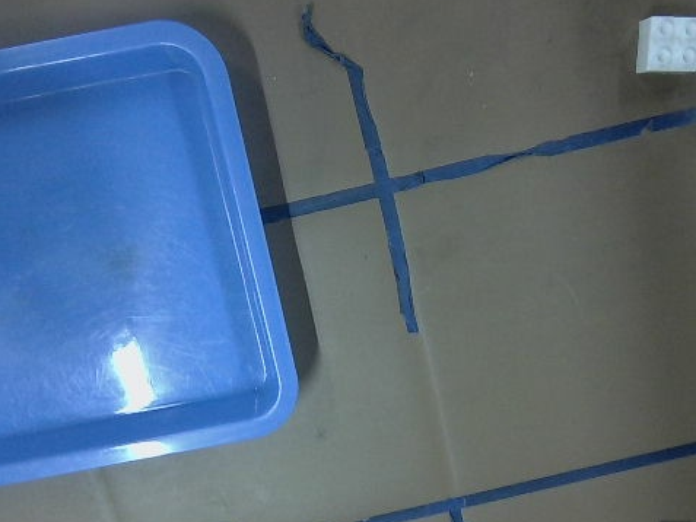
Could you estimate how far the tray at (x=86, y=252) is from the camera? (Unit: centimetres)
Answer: 46.2cm.
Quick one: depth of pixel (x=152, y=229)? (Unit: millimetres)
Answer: 458mm.
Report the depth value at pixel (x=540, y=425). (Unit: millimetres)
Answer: 475mm.
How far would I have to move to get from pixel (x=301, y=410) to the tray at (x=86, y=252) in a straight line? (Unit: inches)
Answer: 7.0in.
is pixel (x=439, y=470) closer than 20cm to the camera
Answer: No.
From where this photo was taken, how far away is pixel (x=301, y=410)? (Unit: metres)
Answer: 0.478m.
